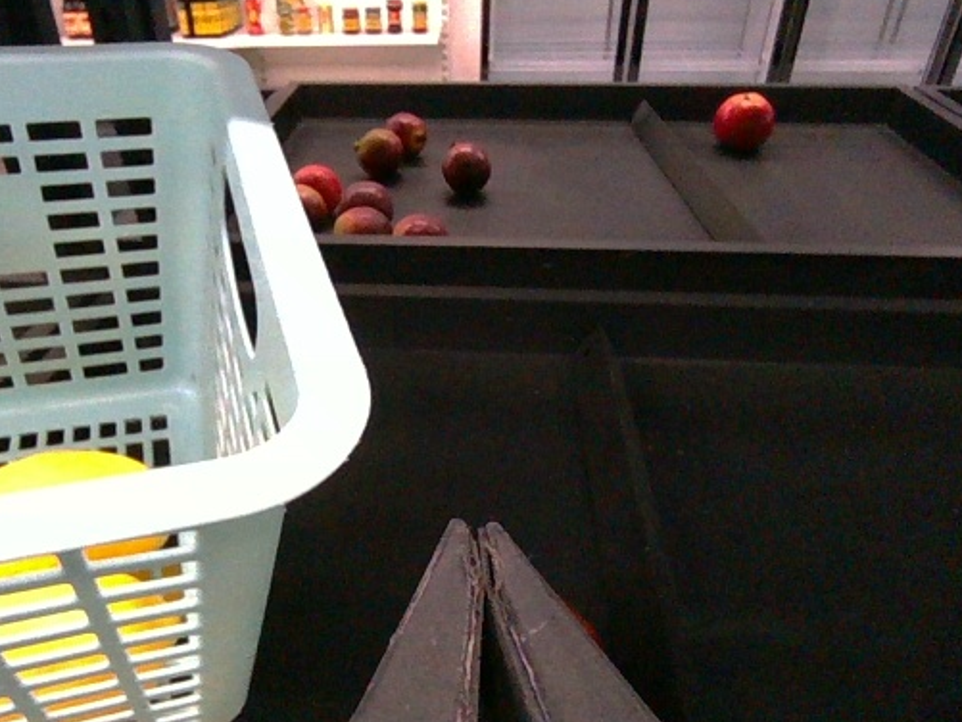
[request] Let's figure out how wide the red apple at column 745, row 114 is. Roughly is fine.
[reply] 0.10 m.
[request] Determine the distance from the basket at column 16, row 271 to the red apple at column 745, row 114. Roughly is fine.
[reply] 1.26 m.
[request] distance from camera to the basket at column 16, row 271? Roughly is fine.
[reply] 0.37 m.
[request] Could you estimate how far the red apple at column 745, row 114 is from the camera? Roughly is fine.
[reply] 1.29 m.
